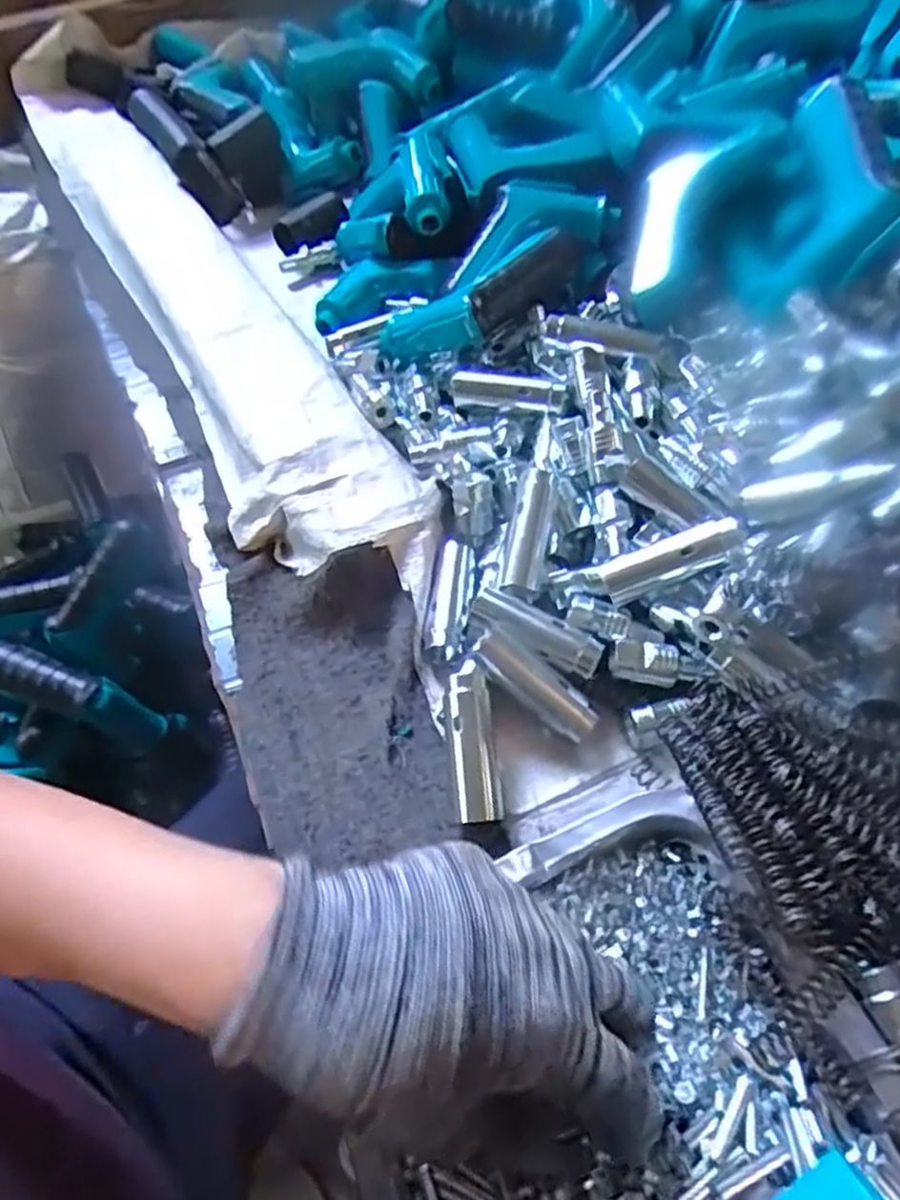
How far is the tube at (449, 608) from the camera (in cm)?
42.2
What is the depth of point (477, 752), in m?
0.345
